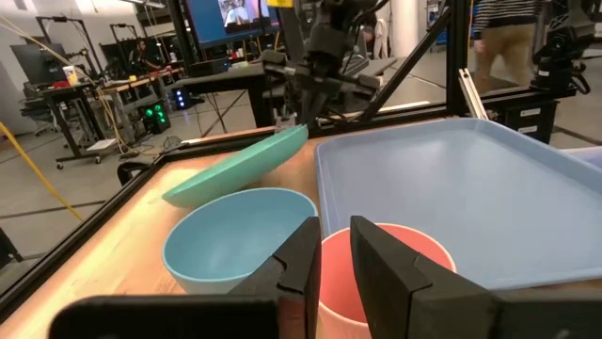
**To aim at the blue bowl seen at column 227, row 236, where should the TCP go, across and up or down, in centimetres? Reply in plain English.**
The offset is 10.3 cm to the left and 14.2 cm down.

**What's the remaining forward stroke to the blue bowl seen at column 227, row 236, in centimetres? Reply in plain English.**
The blue bowl seen at column 227, row 236 is 22.2 cm ahead.

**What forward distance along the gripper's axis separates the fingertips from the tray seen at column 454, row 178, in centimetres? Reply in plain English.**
Close to 33.0 cm.

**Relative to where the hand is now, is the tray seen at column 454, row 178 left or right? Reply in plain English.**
For the tray seen at column 454, row 178, it's right.

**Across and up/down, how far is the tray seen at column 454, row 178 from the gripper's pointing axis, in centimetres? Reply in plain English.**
The sideways and vertical offset from the gripper's axis to the tray seen at column 454, row 178 is 21.6 cm to the right and 10.7 cm down.

